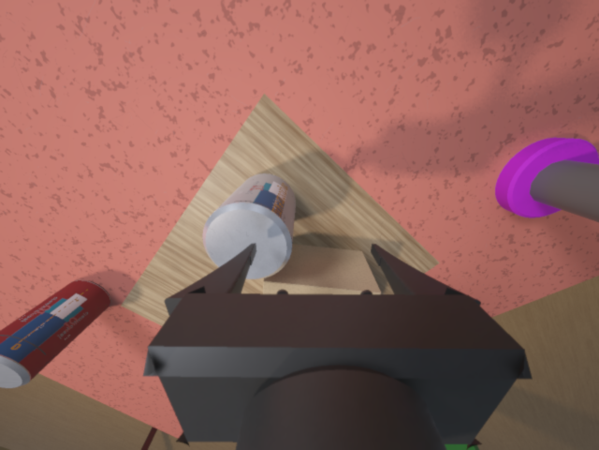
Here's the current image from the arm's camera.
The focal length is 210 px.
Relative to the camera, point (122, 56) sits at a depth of 0.205 m.
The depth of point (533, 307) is 1.278 m.
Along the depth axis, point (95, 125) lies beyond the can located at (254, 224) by 0.072 m.
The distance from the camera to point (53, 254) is 0.310 m.
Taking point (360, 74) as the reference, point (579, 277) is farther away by 0.105 m.
